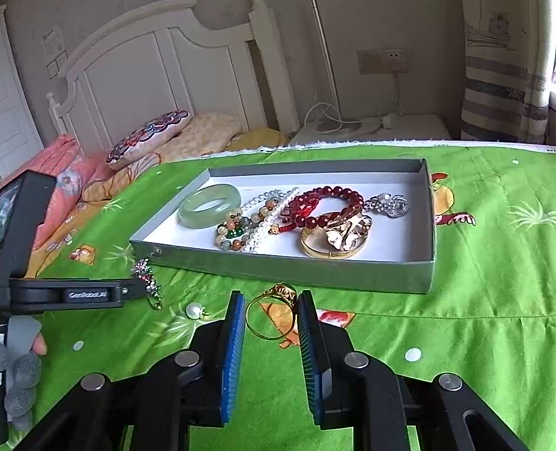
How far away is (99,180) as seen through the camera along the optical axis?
110.2 cm

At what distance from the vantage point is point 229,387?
72 mm

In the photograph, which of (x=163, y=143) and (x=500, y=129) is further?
(x=163, y=143)

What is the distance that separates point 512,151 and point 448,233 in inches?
9.48

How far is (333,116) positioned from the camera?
1.027 metres

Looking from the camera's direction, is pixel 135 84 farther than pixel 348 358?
Yes

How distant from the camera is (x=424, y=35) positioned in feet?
2.614

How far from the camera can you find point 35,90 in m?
1.499

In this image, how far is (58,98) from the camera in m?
1.467

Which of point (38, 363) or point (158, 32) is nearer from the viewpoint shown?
point (38, 363)

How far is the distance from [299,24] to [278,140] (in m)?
0.438

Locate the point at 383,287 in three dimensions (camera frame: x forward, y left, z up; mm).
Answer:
(209, -76, -44)

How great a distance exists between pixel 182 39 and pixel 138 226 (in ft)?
3.296

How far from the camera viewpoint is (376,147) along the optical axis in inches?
16.78

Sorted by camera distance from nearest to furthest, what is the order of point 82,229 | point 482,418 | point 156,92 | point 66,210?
1. point 482,418
2. point 82,229
3. point 66,210
4. point 156,92

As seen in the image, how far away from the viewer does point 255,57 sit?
1020mm

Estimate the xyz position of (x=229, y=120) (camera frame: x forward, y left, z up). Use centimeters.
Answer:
(113.9, 18.6, 40.7)

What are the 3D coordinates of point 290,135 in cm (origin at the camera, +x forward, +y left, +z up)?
(110.0, -4.8, 33.0)

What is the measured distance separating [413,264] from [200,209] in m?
0.274

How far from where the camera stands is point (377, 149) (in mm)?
420

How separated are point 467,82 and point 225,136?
825mm

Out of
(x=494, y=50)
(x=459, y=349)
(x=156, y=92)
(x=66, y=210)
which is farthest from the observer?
(x=156, y=92)

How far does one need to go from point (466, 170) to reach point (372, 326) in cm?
25.4
